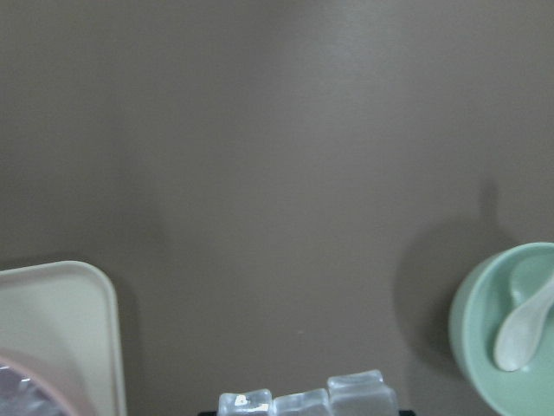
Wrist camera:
- What's the distance to point (498, 363) from the camera position?
A) 32.4cm
B) 14.7cm
- A) 32.4cm
- Give the depth of point (396, 98) relative to the camera.
A) 36.2cm
B) 76.0cm
- A) 36.2cm
- Tell me how far into the scene point (6, 339) sits, measured from the camera.
A) 29.8cm
B) 15.5cm
C) 57.4cm
D) 8.1cm
- A) 29.8cm
- What's the distance from my viewpoint to point (544, 333)?
A) 51.4cm
B) 120.1cm
C) 33.7cm
D) 78.6cm
- C) 33.7cm
- What is the Euclidean distance between point (6, 339) and point (329, 69)?
A) 33.7cm
B) 22.7cm
C) 50.1cm
D) 74.5cm
- A) 33.7cm
- Point (134, 119) from point (544, 333), distance?
A) 69.5cm
B) 38.5cm
C) 125.4cm
D) 21.3cm
- B) 38.5cm
- Can you tell if point (329, 69) is more than 20cm away from the camera?
A) Yes
B) No
- A) Yes
- For the log: distance between point (498, 363) and point (267, 104)?
A) 28.5cm
B) 47.8cm
- A) 28.5cm
